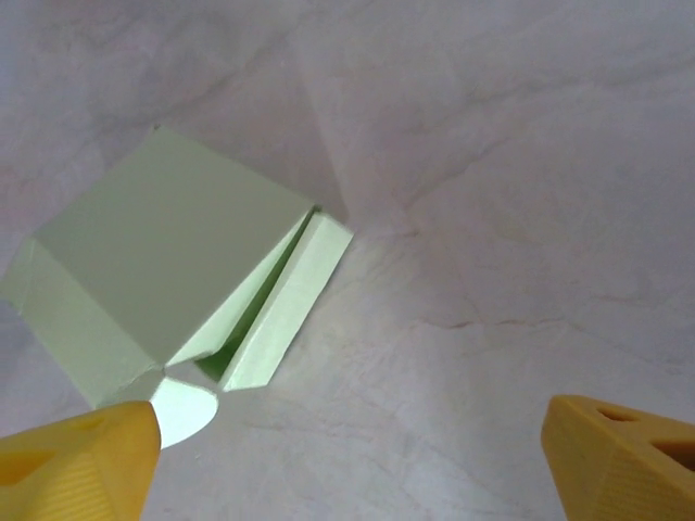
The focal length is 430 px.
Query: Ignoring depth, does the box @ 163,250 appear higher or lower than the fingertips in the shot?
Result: In the shot, the box @ 163,250 appears higher than the fingertips.
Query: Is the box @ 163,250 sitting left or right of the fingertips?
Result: Looks like left.
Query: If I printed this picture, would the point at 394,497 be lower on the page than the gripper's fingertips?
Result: Yes.
